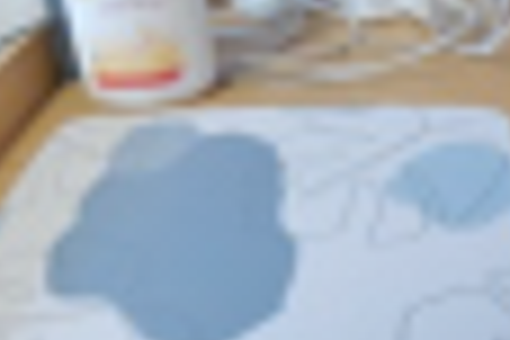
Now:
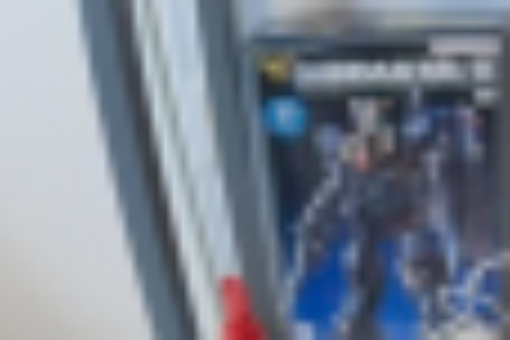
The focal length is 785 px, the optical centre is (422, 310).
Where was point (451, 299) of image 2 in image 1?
out of view
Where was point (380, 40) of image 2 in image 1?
out of view
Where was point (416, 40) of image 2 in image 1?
out of view
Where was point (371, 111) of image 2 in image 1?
out of view
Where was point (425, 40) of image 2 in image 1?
out of view
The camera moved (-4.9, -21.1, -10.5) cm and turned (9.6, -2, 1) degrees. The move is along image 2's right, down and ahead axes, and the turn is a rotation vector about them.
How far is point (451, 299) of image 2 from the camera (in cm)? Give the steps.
In image 1: out of view, so can't triangulate
Estimated depth ≈ 66.4 cm
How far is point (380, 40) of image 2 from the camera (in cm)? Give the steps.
In image 1: out of view, so can't triangulate
Estimated depth ≈ 55.0 cm
